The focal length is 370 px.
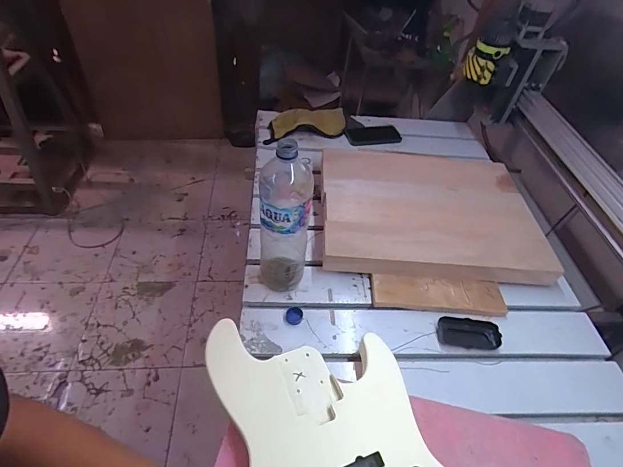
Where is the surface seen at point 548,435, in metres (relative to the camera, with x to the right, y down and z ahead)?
(0.369, 0.316, 0.580)

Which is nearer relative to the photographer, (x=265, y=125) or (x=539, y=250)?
(x=539, y=250)

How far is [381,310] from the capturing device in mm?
718

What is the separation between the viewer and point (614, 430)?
0.61 meters

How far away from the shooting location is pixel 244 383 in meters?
0.56

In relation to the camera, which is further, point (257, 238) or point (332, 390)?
point (257, 238)

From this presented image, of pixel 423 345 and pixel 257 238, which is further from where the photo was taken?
pixel 257 238

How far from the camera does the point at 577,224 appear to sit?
985 mm

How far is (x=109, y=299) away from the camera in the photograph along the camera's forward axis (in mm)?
1549

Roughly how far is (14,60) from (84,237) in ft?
2.67

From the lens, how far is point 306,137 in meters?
1.07

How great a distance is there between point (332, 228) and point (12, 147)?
1999 mm

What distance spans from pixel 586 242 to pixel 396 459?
78.2 centimetres

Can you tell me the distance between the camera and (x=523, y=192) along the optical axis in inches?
46.85

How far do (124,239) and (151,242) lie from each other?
122 millimetres

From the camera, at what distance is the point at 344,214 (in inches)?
31.18

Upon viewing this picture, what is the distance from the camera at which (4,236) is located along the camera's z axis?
1.71 meters

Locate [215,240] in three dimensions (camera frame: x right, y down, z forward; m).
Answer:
(-0.476, 0.033, 1.855)

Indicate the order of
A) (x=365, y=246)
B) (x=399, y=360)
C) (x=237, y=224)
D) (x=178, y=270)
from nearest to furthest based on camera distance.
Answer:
(x=399, y=360) < (x=365, y=246) < (x=178, y=270) < (x=237, y=224)

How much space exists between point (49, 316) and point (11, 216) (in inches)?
24.67

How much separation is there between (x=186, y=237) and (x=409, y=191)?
4.192ft

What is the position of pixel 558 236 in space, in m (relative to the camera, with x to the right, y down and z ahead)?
(0.687, 0.007, 1.037)

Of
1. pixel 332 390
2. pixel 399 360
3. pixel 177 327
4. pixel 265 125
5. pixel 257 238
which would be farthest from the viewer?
pixel 177 327
